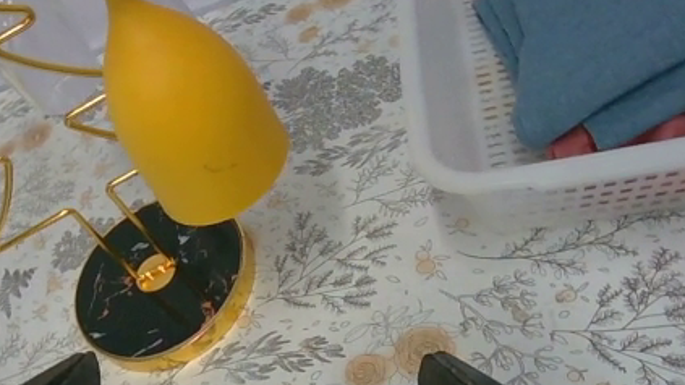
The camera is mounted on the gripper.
Q1. How far should I advance the hand so its fingertips are level with the blue cloth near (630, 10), in millimetres? Digits only.
A1. 287

Q2. Left/right offset of the white basket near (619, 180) with respect to the end effector, in millimetres? Digits only. Use signs: + is right.
A2. 181

Q3. distance left right from fingers to the blue cloth, in millimetres? Digits only. Use signs: + is right.
A3. 220

Q4. How far forward, along the gripper's axis, is the white basket from the tips of the jaws, in millimetres? Digits only.
A4. 165

